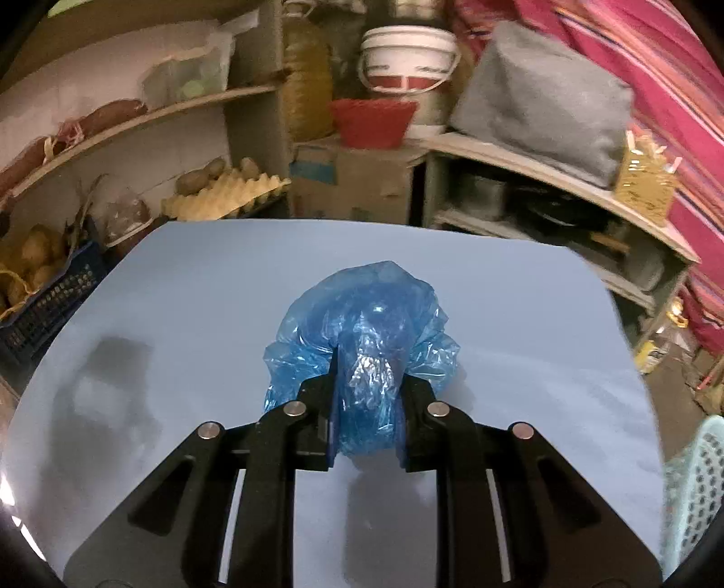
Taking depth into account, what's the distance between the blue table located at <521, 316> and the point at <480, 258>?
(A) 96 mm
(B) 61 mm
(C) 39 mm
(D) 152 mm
(A)
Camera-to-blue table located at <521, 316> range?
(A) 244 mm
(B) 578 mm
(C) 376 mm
(A)
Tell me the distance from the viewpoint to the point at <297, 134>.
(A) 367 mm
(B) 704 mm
(B)
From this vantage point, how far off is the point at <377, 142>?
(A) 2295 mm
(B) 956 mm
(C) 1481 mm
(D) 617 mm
(D)
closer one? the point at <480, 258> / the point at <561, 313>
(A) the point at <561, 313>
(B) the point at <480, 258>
(A)
